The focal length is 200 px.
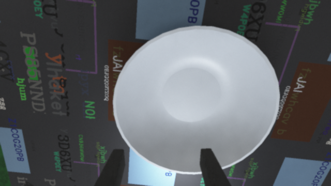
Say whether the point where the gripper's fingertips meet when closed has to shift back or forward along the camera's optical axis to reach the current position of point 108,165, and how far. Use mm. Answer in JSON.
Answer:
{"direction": "back", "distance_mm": 20}

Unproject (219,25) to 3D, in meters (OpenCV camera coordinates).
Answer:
(0.059, -0.074, 0.222)

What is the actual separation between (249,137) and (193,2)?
0.543ft

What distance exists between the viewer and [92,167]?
0.306 m

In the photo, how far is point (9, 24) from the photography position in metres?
0.227

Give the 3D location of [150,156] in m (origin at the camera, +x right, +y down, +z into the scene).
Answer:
(-0.018, 0.078, 0.246)

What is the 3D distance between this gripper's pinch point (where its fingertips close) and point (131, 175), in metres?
0.183

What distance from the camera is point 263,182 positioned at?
31.0cm

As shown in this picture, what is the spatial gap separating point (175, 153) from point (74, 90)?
0.152 metres

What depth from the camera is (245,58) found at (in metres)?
0.209

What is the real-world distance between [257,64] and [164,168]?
6.22 inches

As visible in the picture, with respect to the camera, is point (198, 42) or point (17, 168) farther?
point (17, 168)

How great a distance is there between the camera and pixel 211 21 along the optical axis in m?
0.221

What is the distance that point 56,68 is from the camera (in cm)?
24.6

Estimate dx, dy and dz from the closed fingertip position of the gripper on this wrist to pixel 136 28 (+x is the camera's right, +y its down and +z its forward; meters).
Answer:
(-0.030, -0.121, 0.072)

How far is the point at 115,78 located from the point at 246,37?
0.523 ft

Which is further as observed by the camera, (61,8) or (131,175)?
(131,175)

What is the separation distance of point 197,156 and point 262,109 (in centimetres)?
9.7

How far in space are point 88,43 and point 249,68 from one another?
0.181m

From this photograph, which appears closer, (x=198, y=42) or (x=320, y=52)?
(x=198, y=42)

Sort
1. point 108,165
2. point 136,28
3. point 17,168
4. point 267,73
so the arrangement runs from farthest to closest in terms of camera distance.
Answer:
point 17,168, point 136,28, point 267,73, point 108,165

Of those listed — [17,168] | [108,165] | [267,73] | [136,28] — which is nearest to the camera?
[108,165]

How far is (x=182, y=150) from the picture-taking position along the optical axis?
26.2 cm

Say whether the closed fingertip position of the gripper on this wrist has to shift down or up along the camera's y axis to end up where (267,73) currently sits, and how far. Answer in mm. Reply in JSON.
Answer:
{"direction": "up", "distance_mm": 68}

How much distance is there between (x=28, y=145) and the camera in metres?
0.293

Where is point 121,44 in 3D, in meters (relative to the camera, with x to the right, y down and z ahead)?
(-0.051, -0.056, 0.233)

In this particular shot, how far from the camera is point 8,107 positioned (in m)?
0.268
